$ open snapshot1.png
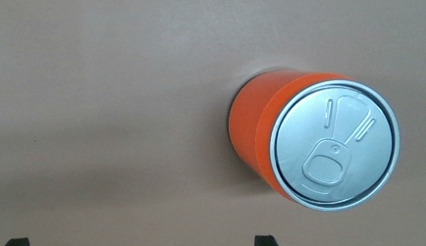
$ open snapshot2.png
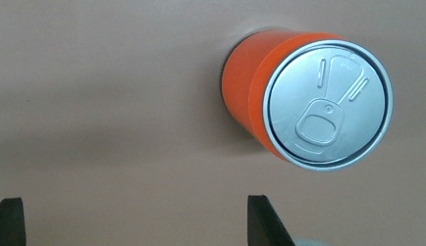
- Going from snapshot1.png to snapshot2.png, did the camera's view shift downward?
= yes
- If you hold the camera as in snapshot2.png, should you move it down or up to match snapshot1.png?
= up
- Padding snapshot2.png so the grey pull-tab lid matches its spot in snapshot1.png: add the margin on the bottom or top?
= top
